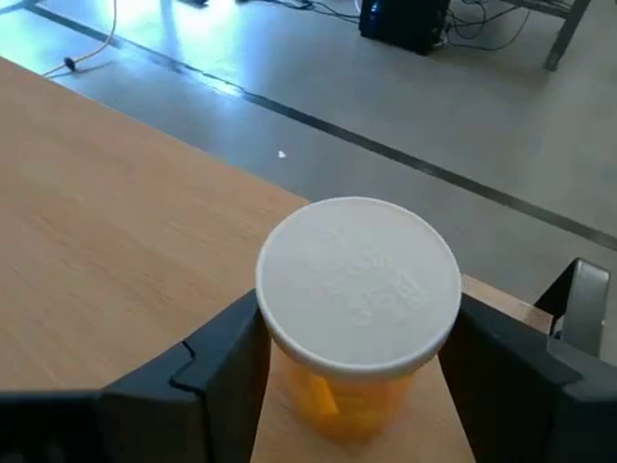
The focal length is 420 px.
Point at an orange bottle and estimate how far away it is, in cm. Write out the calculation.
Position in the image: (357, 309)
Opposite edges: (260, 253), (426, 363)
Span in pixels = sqrt((426 - 260)^2 + (363 - 253)^2) = 199 px
Physical span ≈ 4.2 cm
Depth = focal length * physical span / span in pixels = 420 * 4.2 / 199 = 8.9 cm
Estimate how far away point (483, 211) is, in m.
1.453
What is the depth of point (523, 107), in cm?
191.3
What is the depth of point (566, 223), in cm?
145.4
